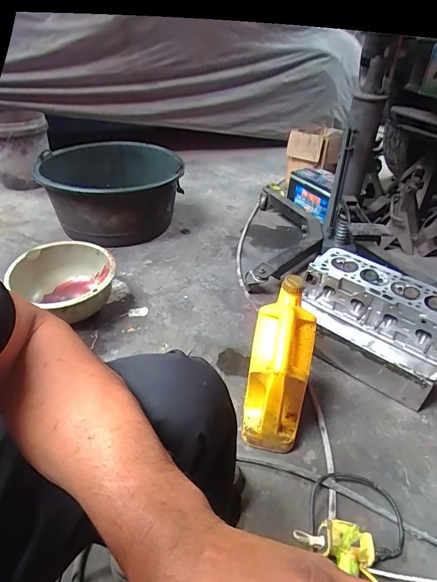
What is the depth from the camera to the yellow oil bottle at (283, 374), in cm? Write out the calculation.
Edges: (294, 274), (265, 450)
True size parallel to the image plane: about 39.2 cm
Size in pixels = sqrt((294 - 265)^2 + (450 - 274)^2) = 178 px
Focal length: about 370 px
Distance = focal length * true size / size in pixels = 370 * 39.2 / 178 = 81.5 cm
